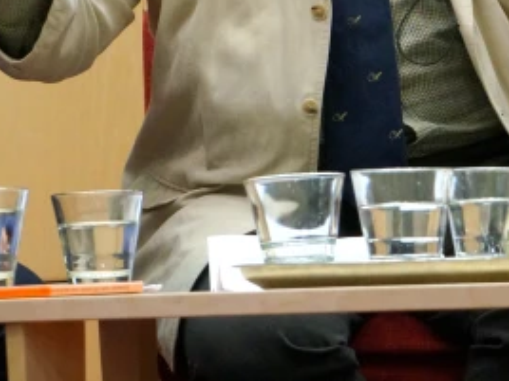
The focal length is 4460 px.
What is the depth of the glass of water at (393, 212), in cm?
389.9
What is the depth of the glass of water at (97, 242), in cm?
389.7
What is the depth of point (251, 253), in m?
4.073
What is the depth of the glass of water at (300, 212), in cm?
390.6
